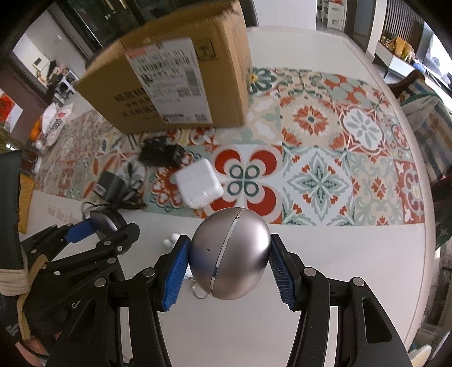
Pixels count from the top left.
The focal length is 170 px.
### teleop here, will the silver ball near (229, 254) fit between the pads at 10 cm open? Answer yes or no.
Yes

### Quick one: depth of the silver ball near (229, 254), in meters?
About 0.095 m

